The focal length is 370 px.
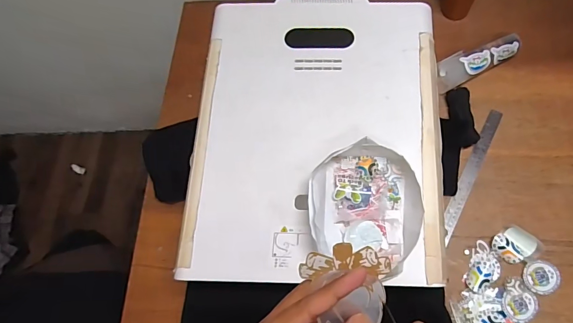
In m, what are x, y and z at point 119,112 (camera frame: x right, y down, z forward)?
(-0.778, -0.230, 1.923)

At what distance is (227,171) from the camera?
614 millimetres

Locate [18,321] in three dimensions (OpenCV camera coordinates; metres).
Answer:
(-0.863, 0.528, 1.326)

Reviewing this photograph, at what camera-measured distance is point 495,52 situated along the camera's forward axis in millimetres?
748

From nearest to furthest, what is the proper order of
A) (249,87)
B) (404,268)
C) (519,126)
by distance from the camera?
(404,268) < (249,87) < (519,126)

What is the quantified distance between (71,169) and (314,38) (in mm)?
1535

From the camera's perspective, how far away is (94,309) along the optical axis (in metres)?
1.553

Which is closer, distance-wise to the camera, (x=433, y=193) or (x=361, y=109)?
(x=433, y=193)

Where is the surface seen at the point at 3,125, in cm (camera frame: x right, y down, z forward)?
(-129.4, -15.9, 195.0)

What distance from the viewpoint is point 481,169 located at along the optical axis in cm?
69.9

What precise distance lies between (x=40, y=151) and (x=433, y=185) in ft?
6.275

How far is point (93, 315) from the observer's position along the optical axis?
154.4cm

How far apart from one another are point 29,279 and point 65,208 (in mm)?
417

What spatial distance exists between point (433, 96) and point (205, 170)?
15.65 inches

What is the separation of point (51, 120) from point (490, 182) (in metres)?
1.975

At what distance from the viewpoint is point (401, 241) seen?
519mm

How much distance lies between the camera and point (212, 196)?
604mm

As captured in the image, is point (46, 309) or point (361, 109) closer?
point (361, 109)

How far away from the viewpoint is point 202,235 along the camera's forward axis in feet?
1.926

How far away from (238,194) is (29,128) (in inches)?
70.36

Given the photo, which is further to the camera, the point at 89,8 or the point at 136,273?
the point at 89,8

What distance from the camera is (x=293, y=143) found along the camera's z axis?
24.05 inches

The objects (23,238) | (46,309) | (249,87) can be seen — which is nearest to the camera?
(249,87)
